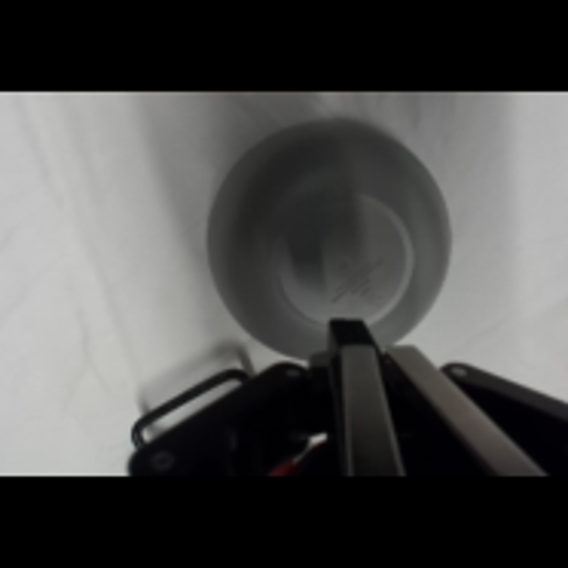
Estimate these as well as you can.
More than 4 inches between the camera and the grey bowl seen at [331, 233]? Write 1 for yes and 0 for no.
1
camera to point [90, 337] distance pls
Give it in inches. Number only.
11.2
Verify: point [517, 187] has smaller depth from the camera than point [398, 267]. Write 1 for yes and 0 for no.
0
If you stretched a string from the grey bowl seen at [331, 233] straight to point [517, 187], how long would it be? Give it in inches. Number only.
6.4
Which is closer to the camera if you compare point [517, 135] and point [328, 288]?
point [328, 288]
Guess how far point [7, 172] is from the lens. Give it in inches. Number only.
9.9
